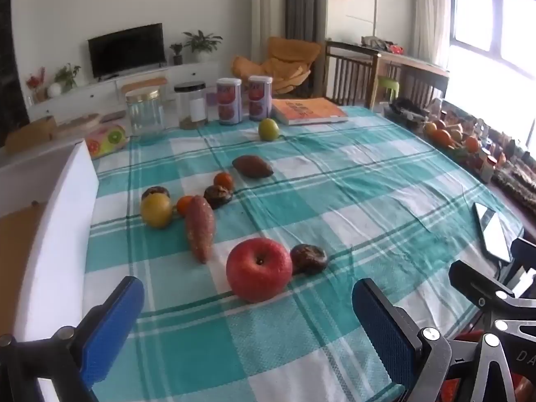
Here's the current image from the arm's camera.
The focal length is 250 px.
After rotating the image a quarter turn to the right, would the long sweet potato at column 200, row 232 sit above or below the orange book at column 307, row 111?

Above

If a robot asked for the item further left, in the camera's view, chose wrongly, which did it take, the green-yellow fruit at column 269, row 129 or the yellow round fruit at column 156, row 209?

The green-yellow fruit

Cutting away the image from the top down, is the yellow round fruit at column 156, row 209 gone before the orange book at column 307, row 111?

No

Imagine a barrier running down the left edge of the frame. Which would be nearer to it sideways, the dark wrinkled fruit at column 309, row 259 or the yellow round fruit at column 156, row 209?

The yellow round fruit

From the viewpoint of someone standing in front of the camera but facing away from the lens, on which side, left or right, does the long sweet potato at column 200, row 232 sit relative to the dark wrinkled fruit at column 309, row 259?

Left

